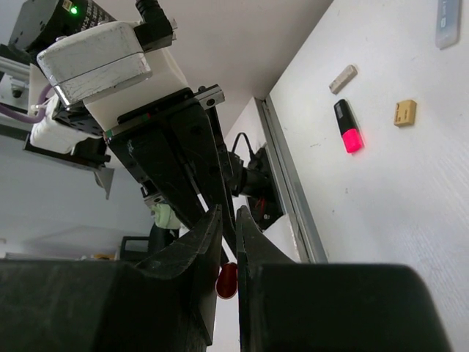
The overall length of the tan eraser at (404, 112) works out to 37 millimeters.
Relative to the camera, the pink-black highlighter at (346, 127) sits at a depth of 468 millimeters.
